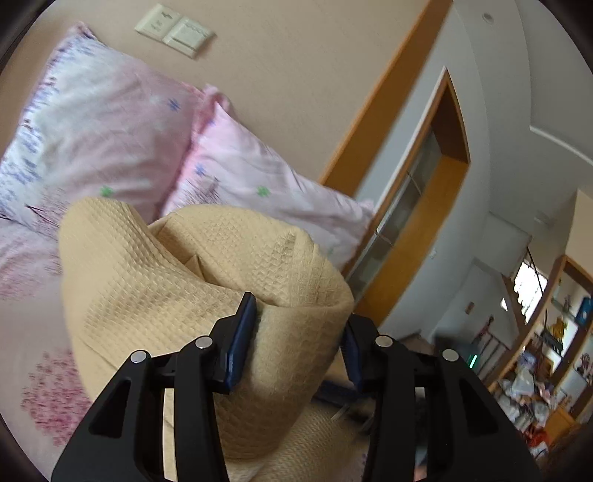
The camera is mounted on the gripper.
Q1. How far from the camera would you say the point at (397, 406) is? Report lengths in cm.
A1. About 4.4 cm.

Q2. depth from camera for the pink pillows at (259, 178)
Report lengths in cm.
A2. About 41.0 cm.

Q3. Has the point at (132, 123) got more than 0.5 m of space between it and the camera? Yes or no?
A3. No.

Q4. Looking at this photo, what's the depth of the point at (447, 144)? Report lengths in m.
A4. About 1.416 m.

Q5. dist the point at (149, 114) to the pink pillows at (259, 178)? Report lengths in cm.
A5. About 24.8 cm.

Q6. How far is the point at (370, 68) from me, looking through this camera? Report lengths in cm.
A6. About 58.4 cm.

